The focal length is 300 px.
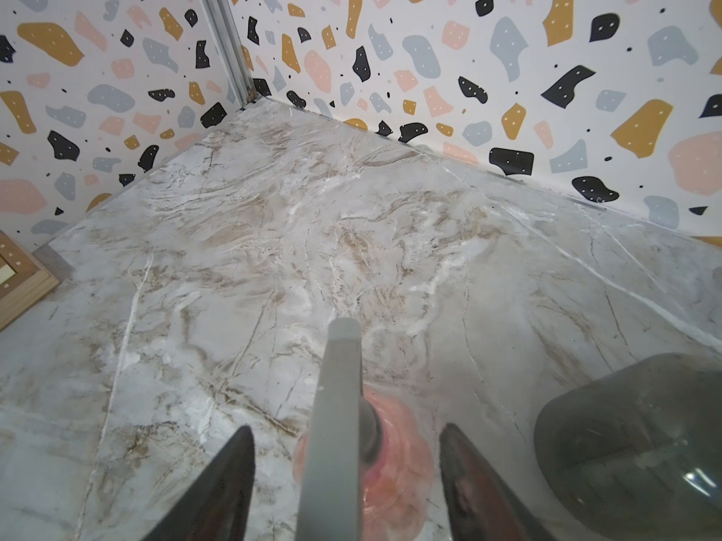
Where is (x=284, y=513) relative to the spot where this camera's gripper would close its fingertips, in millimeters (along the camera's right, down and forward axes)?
(-52, 114, 122)

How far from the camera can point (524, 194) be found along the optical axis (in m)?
0.381

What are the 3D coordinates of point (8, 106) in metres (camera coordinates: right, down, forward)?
(-0.468, -0.203, 0.379)

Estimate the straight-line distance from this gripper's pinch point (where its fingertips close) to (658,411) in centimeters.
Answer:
14.6

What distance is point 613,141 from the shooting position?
0.338 m

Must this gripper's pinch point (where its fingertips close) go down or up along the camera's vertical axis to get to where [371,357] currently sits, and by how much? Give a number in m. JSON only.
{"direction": "down", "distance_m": 0.024}

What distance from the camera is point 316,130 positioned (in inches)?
19.80

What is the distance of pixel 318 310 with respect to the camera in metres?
0.310

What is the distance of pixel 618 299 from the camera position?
295 mm

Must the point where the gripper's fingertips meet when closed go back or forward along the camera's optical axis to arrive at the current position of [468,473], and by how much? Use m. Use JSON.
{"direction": "back", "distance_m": 0.019}

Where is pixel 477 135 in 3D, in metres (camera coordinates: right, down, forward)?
(0.158, -0.172, 0.420)

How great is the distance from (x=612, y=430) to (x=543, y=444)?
6.8 centimetres

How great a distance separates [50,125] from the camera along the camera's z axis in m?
0.417

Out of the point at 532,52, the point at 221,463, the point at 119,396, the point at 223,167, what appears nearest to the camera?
the point at 221,463

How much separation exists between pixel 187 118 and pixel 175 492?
0.579 m

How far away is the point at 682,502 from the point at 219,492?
19.4 cm

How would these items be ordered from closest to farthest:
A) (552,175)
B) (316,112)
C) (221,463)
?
(221,463), (552,175), (316,112)

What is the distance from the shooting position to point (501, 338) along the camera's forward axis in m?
0.281

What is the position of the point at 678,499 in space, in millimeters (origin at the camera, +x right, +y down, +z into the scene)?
(140, 95, 141)

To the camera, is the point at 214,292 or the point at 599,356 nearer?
the point at 599,356

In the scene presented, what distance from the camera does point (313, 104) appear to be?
557mm

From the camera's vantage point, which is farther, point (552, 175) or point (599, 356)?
point (552, 175)

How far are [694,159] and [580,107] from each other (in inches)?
4.42

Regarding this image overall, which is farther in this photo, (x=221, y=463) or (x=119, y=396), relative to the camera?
(x=119, y=396)

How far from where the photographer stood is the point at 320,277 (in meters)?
0.334

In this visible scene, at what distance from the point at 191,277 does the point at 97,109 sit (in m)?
0.340

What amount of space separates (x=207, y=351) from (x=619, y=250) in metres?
0.429
